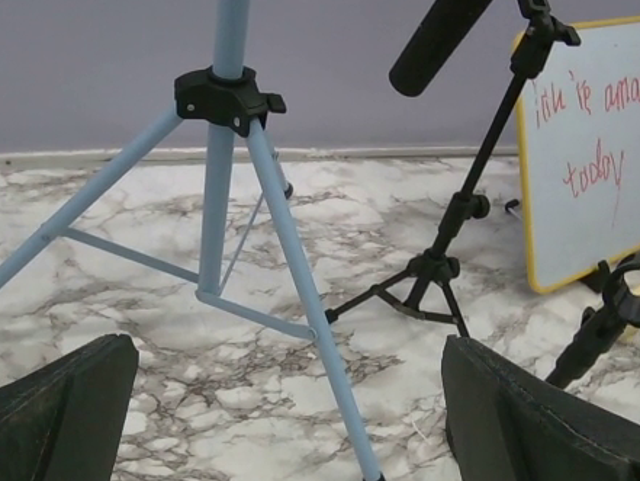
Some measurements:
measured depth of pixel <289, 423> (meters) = 0.477
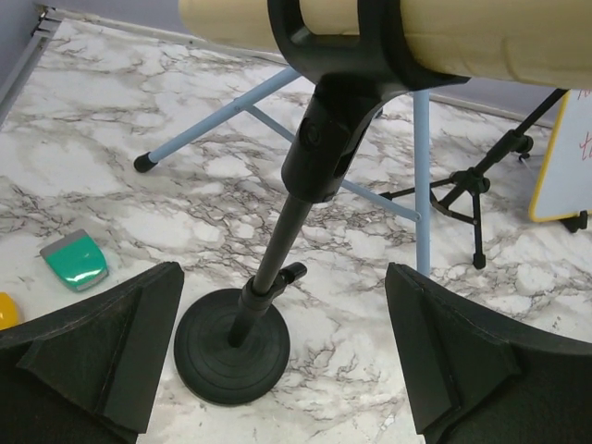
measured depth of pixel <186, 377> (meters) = 0.322
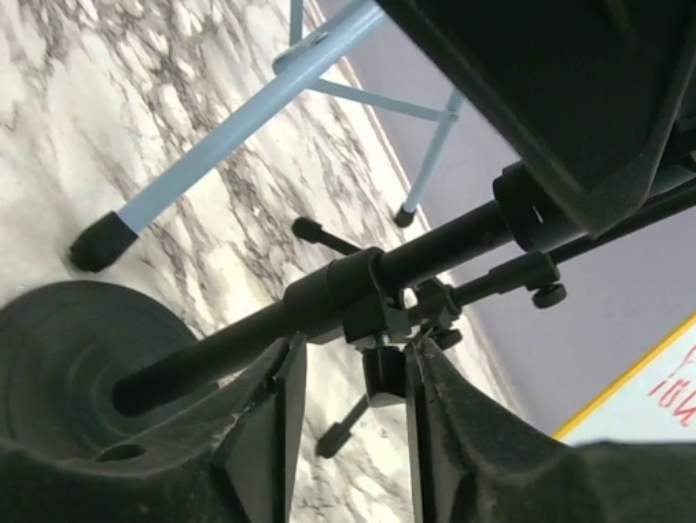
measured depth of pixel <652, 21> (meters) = 0.079
